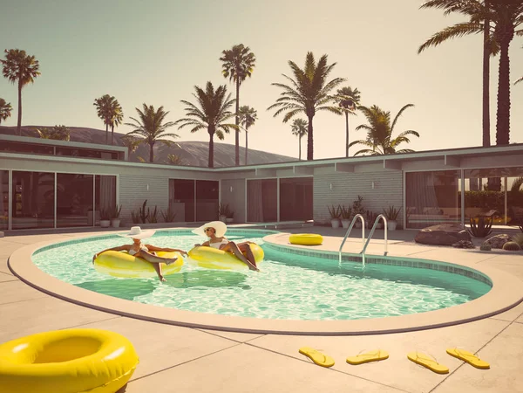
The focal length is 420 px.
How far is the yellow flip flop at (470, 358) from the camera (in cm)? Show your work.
Endpoints: (448, 348), (489, 368)
Real size ≈ 33.7 cm
Size in pixels = √((489 − 448)² + (368 − 348)²) = 46 px
Distance = focal length × real size ÷ size in pixels = 420 × 33.7 ÷ 46 = 307.7 cm
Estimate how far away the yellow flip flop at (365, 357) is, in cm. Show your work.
Endpoints: (346, 361), (388, 353)
Real size ≈ 32.0 cm
Size in pixels = √((388 − 346)² + (361 − 353)²) = 43 px
Distance = focal length × real size ÷ size in pixels = 420 × 32.0 ÷ 43 = 312.6 cm
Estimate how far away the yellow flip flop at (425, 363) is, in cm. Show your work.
Endpoints: (409, 353), (448, 372)
Real size ≈ 32.0 cm
Size in pixels = √((448 − 409)² + (372 − 353)²) = 43 px
Distance = focal length × real size ÷ size in pixels = 420 × 32.0 ÷ 43 = 312.6 cm
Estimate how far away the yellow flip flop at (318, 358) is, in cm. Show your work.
Endpoints: (300, 348), (333, 365)
Real size ≈ 28.0 cm
Size in pixels = √((333 − 300)² + (365 − 348)²) = 37 px
Distance = focal length × real size ÷ size in pixels = 420 × 28.0 ÷ 37 = 317.8 cm
